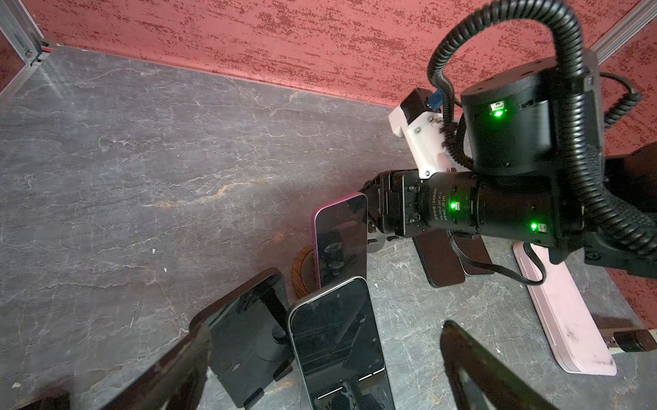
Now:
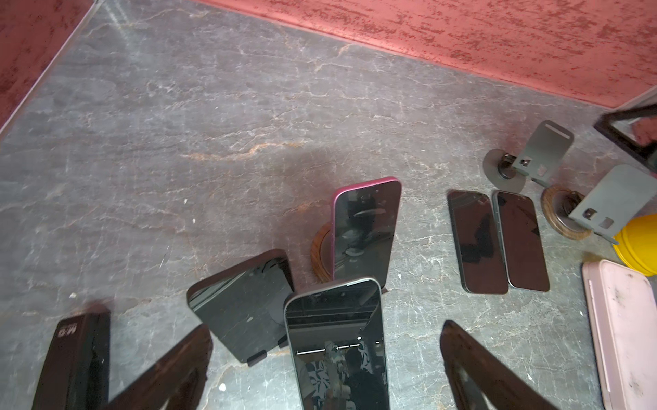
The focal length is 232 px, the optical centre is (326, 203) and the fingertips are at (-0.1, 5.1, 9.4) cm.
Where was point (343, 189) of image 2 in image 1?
[320, 207]
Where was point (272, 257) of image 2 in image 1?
[266, 276]
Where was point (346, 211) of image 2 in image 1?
[325, 227]
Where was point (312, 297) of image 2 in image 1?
[311, 306]
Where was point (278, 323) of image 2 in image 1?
[268, 359]
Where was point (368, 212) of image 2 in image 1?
[343, 224]
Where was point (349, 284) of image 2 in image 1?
[344, 284]
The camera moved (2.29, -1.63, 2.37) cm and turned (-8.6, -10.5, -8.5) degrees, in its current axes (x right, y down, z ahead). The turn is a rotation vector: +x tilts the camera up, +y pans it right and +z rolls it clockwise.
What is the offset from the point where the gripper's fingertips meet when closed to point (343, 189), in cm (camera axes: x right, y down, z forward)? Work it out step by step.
Same point in image 1: (320, 207)
Lens distortion: small
Corrected for the turn = (320, 207) rotated by (8.6, 10.5, 8.5) degrees = (365, 174)
Disparity in x = 365 − 343 = 22 px
Pixels from centre = 365 − 326 = 39 px
Depth = (focal length × move right − pixels from centre × move ahead) ÷ disparity = (232 × 2.29 − 39 × 2.37) ÷ 22 = (531.28 − 92.43) ÷ 22 = 438.85 ÷ 22 = 19.9 cm
Right of the camera = (x − centre x) × depth ÷ focal length = (343 − 326) × 19.9 ÷ 232 = 1.5 cm
Down from the camera = (y − centre y) × depth ÷ focal length = (189 − 203) × 19.9 ÷ 232 = -1.2 cm
From the fingertips = (right, down, depth) − fingertips = (1.5, -1.2, 19.9) − (-0.1, 5.1, 9.4) = (1.6, -6.3, 10.5) cm
Between the fingers? no
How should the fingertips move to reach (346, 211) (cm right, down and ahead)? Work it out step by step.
Same point in image 1: (325, 227)
Lens distortion: small
Corrected for the turn = (325, 227) rotated by (8.6, 10.5, 8.5) degrees = (367, 195)
Disparity in x = 367 − 346 = 21 px
Pixels from centre = 367 − 326 = 41 px
Depth = (focal length × move right − pixels from centre × move ahead) ÷ disparity = (232 × 2.29 − 41 × 2.37) ÷ 21 = (531.28 − 97.17) ÷ 21 = 434.11 ÷ 21 = 20.7 cm
Right of the camera = (x − centre x) × depth ÷ focal length = (346 − 326) × 20.7 ÷ 232 = 1.8 cm
Down from the camera = (y − centre y) × depth ÷ focal length = (211 − 203) × 20.7 ÷ 232 = 0.7 cm
From the fingertips = (right, down, depth) − fingertips = (1.8, 0.7, 20.7) − (-0.1, 5.1, 9.4) = (1.9, -4.4, 11.3) cm
Between the fingers? no
